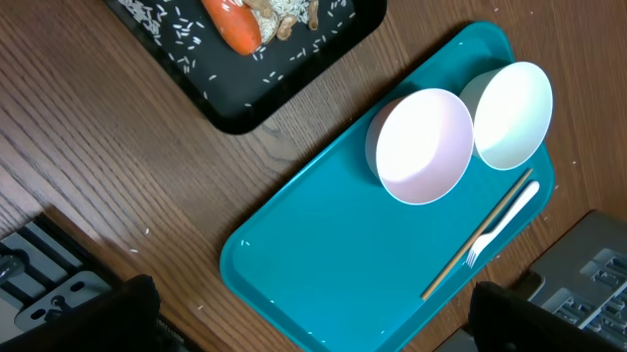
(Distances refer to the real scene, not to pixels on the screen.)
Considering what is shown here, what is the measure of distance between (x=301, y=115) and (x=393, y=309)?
0.972 ft

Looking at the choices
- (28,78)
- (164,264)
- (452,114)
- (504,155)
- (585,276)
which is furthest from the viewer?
(585,276)

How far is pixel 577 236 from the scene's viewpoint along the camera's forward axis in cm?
53.7

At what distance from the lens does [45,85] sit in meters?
0.249

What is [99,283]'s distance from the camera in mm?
277

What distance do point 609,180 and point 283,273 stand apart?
0.578 meters

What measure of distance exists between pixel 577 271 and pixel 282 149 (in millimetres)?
500

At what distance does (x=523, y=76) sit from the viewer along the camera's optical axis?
0.363m

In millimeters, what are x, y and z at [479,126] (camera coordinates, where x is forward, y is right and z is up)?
(397, 201, 60)

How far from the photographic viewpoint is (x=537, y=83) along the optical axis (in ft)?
1.199

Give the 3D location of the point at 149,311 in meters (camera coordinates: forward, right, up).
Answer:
(0.091, -0.046, -0.038)

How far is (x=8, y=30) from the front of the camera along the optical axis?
0.233 metres

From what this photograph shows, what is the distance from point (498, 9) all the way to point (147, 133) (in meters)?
0.402

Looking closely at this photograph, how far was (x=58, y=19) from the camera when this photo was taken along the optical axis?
0.240 metres

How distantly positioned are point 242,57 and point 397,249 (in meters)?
0.291

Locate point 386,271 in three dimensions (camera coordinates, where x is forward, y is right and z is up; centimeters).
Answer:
(42.3, 9.4, -12.3)

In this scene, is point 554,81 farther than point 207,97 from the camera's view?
Yes

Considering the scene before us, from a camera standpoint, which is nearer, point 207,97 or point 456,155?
point 207,97

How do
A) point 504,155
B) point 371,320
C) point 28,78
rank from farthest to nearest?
1. point 371,320
2. point 504,155
3. point 28,78

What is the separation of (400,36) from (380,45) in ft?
0.084

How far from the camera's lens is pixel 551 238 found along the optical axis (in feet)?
1.770

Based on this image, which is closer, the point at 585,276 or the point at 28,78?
the point at 28,78

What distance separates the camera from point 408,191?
1.183 ft
